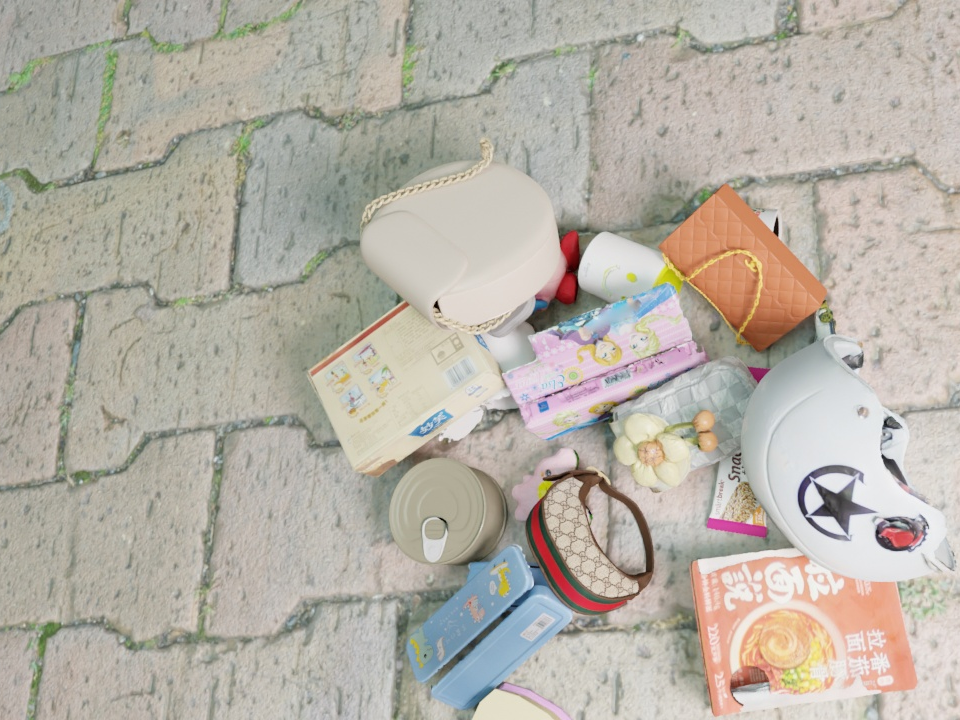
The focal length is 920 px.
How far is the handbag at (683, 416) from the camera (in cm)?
102.6
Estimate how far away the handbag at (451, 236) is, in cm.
107.9
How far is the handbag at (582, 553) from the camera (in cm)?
104.7
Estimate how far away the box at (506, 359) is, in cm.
115.4
